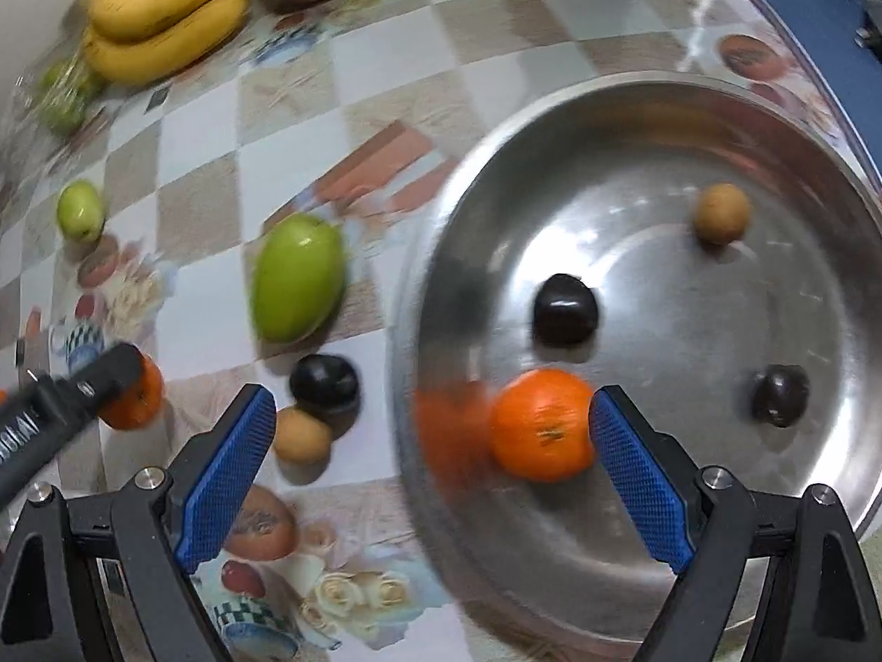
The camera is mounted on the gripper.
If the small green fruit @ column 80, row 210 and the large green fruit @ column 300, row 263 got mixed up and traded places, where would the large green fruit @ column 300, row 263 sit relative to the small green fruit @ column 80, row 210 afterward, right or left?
left
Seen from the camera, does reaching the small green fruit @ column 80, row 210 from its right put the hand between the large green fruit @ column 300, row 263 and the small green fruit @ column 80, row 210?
yes
